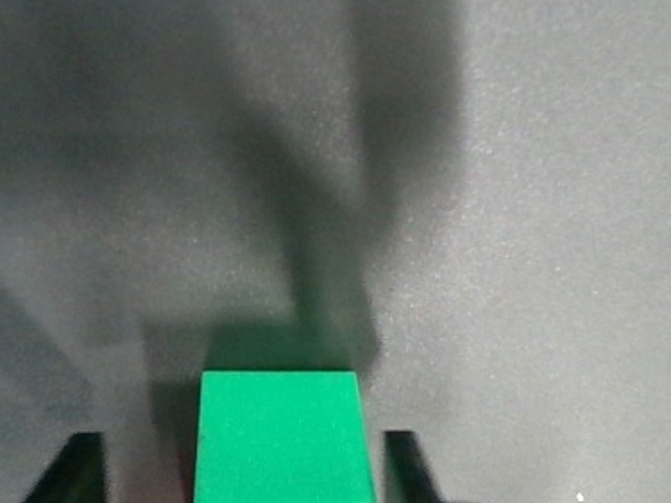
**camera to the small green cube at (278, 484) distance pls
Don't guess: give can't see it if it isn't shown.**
13.5 centimeters.

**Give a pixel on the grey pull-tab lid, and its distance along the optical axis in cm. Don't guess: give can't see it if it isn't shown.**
can't see it

